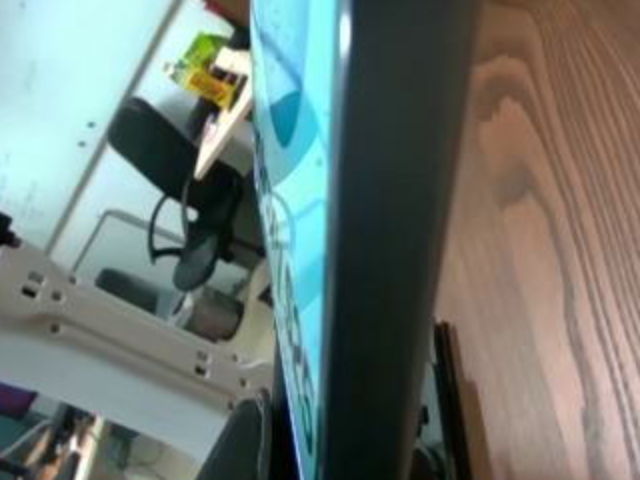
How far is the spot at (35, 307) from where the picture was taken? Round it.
Roughly 33 cm.
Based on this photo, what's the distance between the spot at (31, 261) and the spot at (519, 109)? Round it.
Roughly 44 cm.
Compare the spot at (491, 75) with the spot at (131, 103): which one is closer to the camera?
The spot at (491, 75).
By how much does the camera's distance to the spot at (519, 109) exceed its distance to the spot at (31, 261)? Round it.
Roughly 26 cm.
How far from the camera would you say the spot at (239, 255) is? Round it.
Roughly 276 cm.
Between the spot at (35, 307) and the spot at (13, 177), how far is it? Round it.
Roughly 293 cm.
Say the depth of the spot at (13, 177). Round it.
Roughly 294 cm.
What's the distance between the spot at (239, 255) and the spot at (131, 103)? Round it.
Roughly 77 cm.
